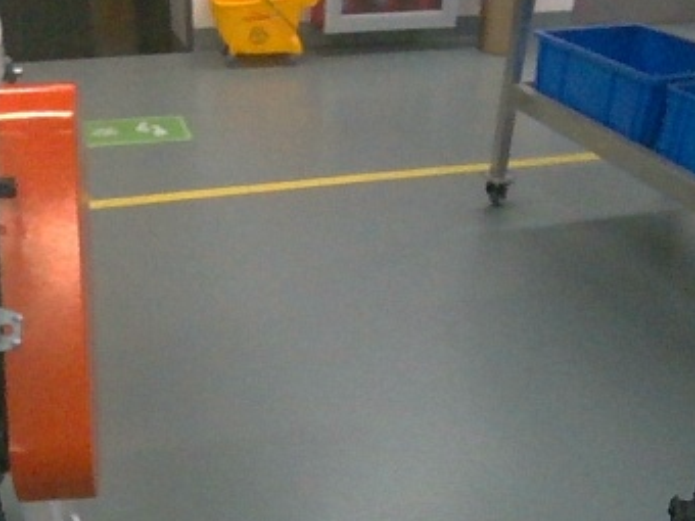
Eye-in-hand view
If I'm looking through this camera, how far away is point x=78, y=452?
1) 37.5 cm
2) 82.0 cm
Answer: 2
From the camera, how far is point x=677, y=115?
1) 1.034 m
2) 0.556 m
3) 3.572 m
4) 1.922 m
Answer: 4
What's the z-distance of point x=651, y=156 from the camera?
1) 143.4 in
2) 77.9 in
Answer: 2
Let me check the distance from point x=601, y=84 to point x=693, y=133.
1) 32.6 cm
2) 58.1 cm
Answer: 1
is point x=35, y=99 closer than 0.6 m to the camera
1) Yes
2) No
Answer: 2
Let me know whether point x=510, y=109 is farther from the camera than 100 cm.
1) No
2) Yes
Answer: 2
